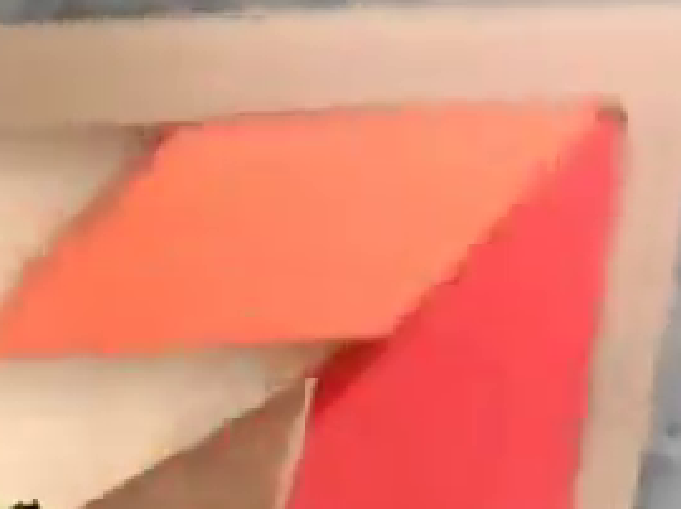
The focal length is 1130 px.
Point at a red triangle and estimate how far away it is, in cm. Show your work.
Position in the image: (445, 429)
Edge pixels: (318, 382), (579, 425)
Size in the image = √((579 − 318)² + (425 − 382)²) = 265 px
Actual size ≈ 3.5 cm
Distance from the camera = focal length × actual size ÷ size in the image = 1130 × 3.5 ÷ 265 = 14.9 cm
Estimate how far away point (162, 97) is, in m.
0.123
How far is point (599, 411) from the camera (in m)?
0.147
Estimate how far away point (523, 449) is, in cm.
14.6
